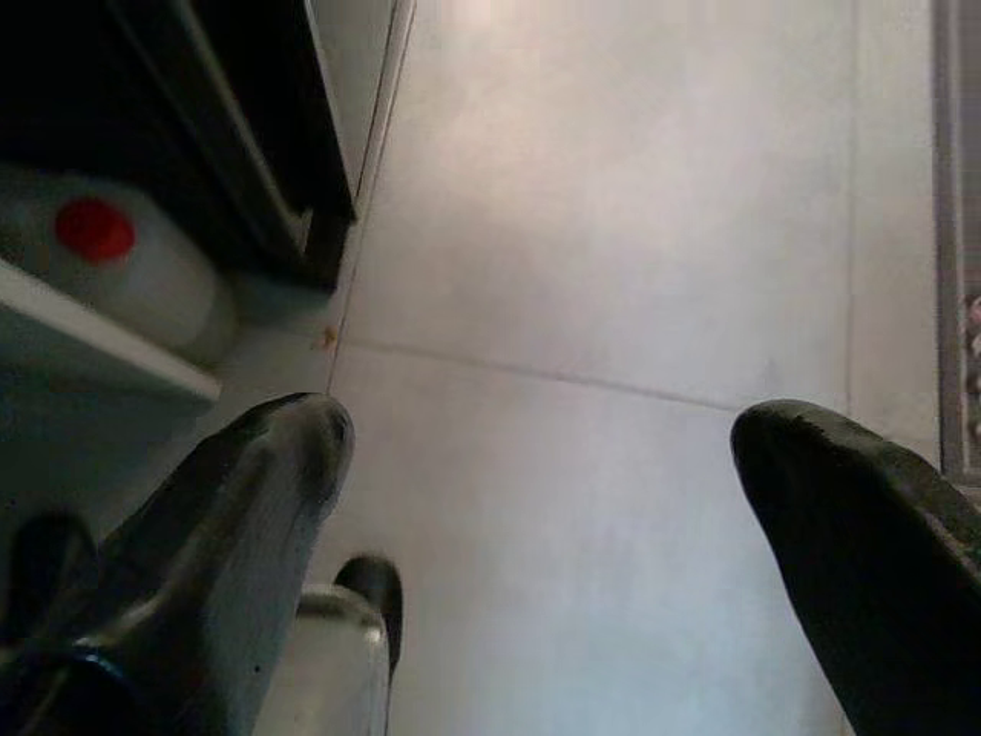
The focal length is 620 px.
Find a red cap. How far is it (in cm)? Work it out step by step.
Position in the image: (115, 253)
Edge pixels: (77, 255), (113, 206)
Size in the image = √((113 - 77)² + (255 - 206)²) = 61 px
Physical size ≈ 4.2 cm
Distance = focal length × physical size / size in the image = 620 × 4.2 / 61 = 42.7 cm
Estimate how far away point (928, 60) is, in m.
0.78
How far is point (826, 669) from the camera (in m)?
0.08
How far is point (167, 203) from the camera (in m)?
0.47
